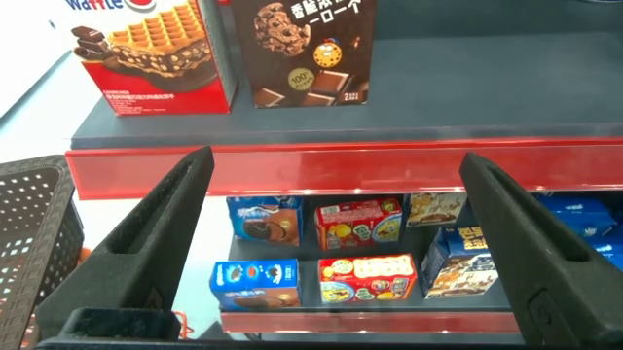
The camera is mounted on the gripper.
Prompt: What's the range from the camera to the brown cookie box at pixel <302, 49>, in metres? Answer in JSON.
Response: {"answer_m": 0.205}

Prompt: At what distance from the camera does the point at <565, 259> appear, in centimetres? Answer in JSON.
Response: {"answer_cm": 8.0}

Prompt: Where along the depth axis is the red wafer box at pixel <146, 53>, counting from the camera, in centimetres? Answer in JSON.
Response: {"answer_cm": 19.7}

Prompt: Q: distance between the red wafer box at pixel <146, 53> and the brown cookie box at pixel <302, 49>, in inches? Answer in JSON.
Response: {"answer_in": 3.8}

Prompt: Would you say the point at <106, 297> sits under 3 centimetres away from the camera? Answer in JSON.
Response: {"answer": false}

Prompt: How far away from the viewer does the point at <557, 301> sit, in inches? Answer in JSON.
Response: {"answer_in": 2.9}

